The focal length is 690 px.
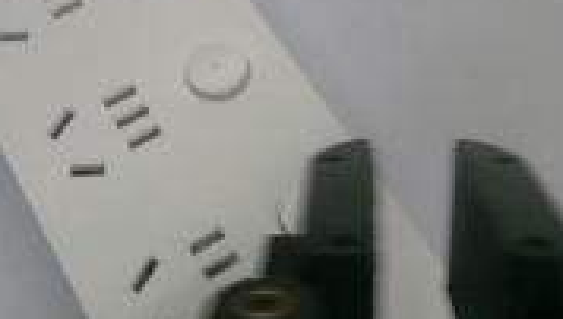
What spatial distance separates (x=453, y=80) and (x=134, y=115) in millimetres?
89

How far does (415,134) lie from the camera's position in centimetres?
18.9

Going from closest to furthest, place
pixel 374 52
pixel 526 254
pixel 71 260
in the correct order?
pixel 526 254
pixel 71 260
pixel 374 52

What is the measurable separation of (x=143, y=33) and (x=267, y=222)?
0.059m

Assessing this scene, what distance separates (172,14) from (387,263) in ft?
0.273

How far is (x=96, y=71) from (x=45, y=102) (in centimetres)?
1.4

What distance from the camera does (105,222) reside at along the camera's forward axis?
15.4cm

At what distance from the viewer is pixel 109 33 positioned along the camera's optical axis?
0.177 metres

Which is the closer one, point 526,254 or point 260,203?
point 526,254

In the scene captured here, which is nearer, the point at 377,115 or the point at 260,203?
the point at 260,203

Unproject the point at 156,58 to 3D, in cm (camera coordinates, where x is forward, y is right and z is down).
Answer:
(17.3, -2.9, -2.4)

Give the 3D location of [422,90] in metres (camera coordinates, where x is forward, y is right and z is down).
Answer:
(0.195, 0.040, -0.020)

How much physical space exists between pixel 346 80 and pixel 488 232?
0.391 ft

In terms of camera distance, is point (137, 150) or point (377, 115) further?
point (377, 115)

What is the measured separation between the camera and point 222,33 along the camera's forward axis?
0.174 meters

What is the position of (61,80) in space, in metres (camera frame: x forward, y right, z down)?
(0.172, -0.051, -0.018)

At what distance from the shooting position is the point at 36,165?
162mm

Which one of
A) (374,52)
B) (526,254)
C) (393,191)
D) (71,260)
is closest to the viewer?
(526,254)

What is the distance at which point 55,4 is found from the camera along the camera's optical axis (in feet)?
0.598

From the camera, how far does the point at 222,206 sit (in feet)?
0.502

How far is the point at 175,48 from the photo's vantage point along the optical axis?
0.173 meters

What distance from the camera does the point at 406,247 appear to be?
0.473ft

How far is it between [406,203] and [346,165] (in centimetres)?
8.3
